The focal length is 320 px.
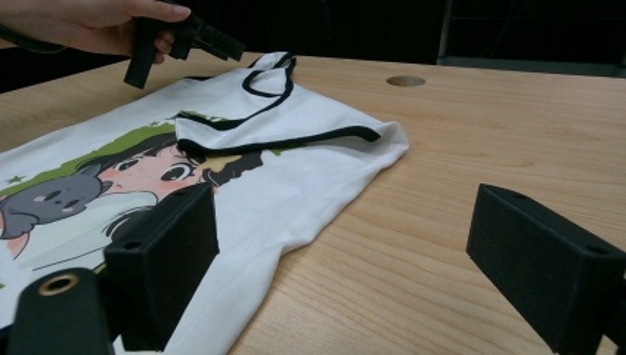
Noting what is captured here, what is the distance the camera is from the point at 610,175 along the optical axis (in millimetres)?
217

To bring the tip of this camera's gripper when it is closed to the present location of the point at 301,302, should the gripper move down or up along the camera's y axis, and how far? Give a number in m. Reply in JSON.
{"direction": "down", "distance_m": 0.053}

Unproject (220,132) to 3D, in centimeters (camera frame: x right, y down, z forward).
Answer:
(-8.5, -4.1, 29.7)

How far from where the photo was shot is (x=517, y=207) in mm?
80

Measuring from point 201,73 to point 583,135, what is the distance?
49.5 cm

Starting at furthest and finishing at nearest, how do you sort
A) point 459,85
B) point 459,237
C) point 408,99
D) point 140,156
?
point 459,85
point 408,99
point 140,156
point 459,237

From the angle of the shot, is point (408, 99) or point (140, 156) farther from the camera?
point (408, 99)

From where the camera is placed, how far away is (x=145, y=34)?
397mm

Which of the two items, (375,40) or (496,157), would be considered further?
(375,40)

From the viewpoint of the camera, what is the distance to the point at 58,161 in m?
0.282

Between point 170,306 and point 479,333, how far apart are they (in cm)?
12.4

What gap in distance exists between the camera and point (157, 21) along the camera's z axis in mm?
387

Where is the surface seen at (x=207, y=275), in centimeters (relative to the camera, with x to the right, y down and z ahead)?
(-5.4, 5.0, 16.3)

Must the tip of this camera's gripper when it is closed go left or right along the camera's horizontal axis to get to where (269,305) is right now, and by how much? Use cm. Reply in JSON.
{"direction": "left", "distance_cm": 2.9}

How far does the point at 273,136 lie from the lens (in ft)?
0.945

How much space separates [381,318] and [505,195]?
0.082 metres

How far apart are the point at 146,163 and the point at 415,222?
0.710 feet

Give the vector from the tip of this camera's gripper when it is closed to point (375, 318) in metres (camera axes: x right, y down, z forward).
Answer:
(0.019, 0.056, 0.029)

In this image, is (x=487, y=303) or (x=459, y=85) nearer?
(x=487, y=303)

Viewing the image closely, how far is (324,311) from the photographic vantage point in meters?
0.147

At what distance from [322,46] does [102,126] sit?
1.439m

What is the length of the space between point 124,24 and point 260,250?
37.0 cm

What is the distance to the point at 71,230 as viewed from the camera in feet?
0.667

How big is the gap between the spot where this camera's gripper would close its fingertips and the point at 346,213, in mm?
93

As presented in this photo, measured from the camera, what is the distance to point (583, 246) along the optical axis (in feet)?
0.207

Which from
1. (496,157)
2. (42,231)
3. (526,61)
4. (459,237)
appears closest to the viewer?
(459,237)

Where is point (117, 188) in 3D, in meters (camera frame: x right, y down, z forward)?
(-0.146, 0.009, 0.239)
